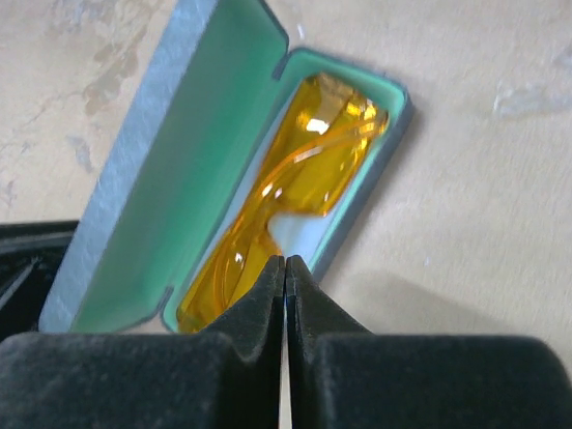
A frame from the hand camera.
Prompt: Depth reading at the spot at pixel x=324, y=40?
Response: roughly 0.209 metres

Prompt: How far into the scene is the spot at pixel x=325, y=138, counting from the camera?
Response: roughly 0.185 metres

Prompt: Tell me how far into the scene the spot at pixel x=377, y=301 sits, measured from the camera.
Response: roughly 0.183 metres

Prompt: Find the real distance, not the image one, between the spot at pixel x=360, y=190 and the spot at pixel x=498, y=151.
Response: roughly 0.059 metres

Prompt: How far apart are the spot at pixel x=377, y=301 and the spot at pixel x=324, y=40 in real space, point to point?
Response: roughly 0.132 metres

